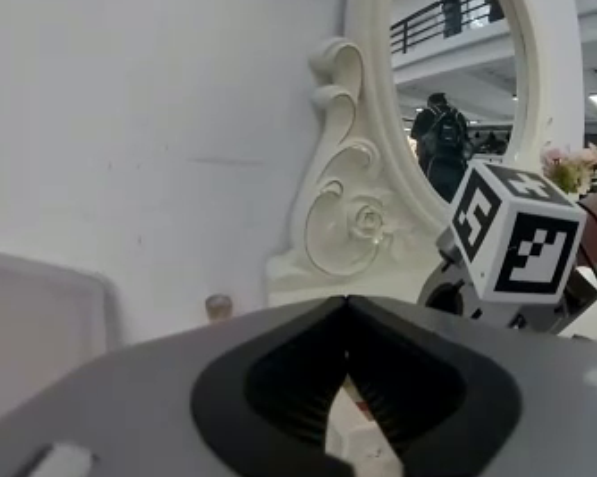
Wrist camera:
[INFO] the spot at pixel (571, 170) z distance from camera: 473 mm
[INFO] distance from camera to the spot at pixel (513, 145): 483 mm
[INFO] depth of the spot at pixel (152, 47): 254 mm
